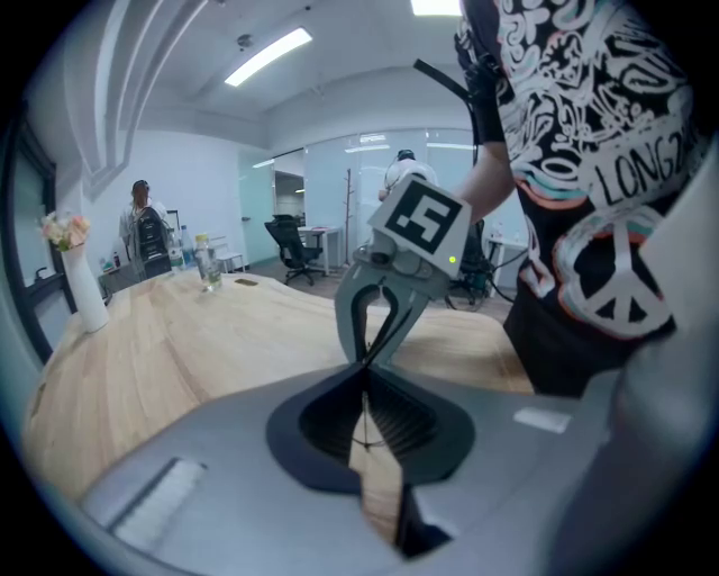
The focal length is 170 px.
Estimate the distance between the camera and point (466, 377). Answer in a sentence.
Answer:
The distance between the camera and point (466, 377) comes out to 0.19 meters.
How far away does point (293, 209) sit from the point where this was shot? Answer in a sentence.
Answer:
Measured from the camera, point (293, 209) is 3.81 meters away.
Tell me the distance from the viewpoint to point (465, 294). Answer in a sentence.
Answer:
The distance from the camera to point (465, 294) is 2.19 meters.
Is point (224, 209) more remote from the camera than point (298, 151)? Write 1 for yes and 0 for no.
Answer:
0
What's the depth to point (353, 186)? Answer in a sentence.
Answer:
The scene depth at point (353, 186) is 2.97 meters.
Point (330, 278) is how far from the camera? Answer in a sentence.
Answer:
From the viewpoint of this photo, point (330, 278) is 2.85 meters away.
